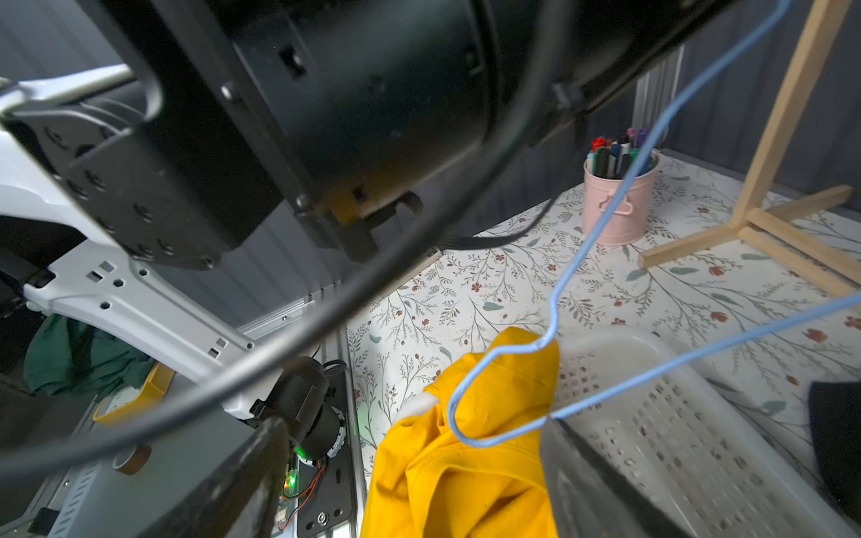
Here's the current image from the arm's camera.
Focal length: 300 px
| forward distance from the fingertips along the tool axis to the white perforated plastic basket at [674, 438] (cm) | 11.0 |
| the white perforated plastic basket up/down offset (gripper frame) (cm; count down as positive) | 15.4 |
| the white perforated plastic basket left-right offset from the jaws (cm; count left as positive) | -22.1 |
